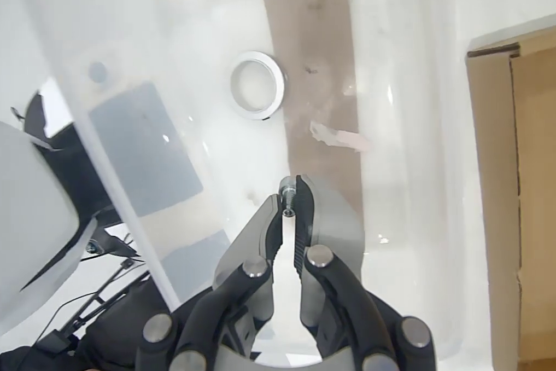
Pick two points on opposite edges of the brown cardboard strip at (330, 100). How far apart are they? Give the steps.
Physical size ≈ 5.6 cm
Edge pixels: (283, 104), (356, 98)
Size in the image = √((356 - 283)² + (104 - 98)²) = 73 px
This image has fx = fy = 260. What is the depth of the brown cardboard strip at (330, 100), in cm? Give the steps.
Depth = focal length · physical size / size in the image = 260 · 5.6 / 73 = 19.9 cm
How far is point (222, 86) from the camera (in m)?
0.215
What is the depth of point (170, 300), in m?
0.193
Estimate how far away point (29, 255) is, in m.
0.237
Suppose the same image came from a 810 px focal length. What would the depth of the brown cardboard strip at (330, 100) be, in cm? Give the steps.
Depth = focal length · physical size / size in the image = 810 · 5.6 / 73 = 62.1 cm
